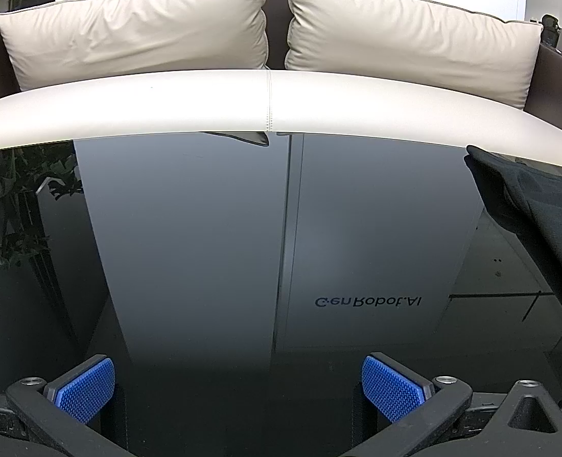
Find the bare glossy black table. Give the pixel, then the depth in inches.
(211, 241), 9.5 inches
